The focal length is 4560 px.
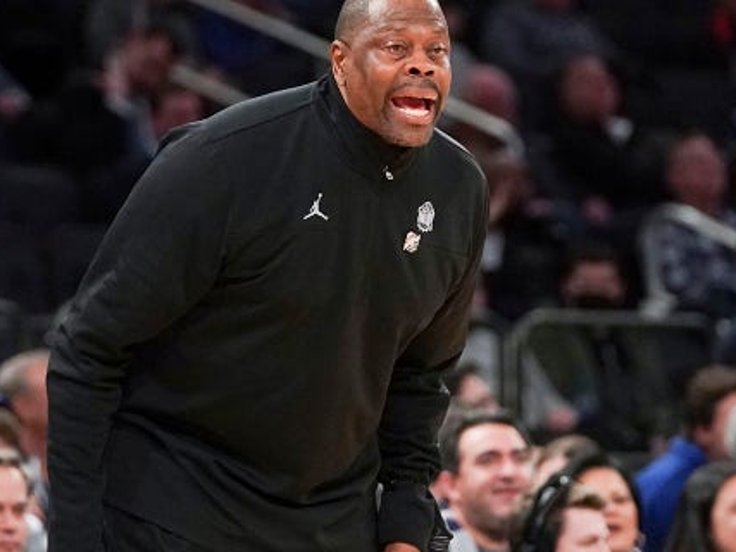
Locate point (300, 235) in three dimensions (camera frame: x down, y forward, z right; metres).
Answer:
(-0.06, 7.04, -0.10)

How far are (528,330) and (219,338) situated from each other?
10953 millimetres

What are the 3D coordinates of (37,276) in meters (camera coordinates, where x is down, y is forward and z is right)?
(0.00, 19.09, -1.39)

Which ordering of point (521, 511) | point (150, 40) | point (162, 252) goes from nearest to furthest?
point (162, 252), point (521, 511), point (150, 40)

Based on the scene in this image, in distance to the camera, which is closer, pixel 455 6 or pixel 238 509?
pixel 238 509

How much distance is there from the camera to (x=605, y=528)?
39.4 feet

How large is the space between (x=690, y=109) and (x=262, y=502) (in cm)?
1872

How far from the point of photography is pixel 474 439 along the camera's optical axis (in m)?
13.4

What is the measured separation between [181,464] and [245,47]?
17118 mm

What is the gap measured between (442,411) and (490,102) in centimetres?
1532

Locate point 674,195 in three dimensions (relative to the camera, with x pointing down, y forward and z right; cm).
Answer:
(-40, 2305, 155)

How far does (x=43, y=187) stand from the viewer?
19.9 metres

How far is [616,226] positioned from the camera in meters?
21.7

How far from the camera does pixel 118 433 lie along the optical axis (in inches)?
286

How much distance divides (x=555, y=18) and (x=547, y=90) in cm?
72

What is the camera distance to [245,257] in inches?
278

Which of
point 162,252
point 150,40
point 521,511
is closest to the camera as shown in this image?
point 162,252

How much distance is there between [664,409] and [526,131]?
5889mm

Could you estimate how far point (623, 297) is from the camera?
20.1 meters

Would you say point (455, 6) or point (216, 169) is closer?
point (216, 169)

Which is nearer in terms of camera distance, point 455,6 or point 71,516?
point 71,516

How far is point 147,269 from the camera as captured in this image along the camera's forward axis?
6922mm

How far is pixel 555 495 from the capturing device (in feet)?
39.9
